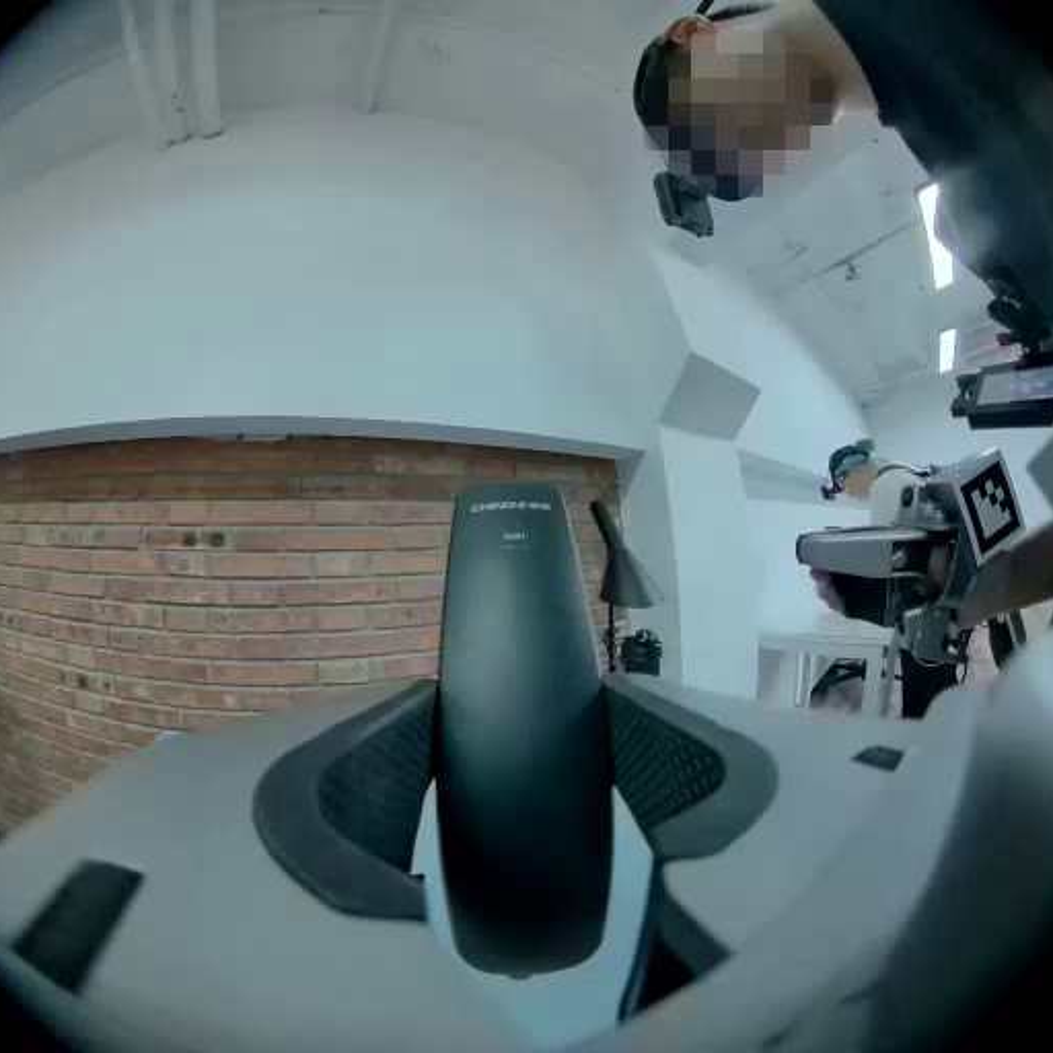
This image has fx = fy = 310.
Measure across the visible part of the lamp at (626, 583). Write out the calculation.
Physical span ≈ 11.4 cm
Edge pixels: (602, 586), (653, 581)
Span in the image = √((653 − 602)² + (586 − 581)²) = 51 px
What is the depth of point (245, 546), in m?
0.54
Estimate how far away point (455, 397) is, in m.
0.63
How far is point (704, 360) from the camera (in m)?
0.72
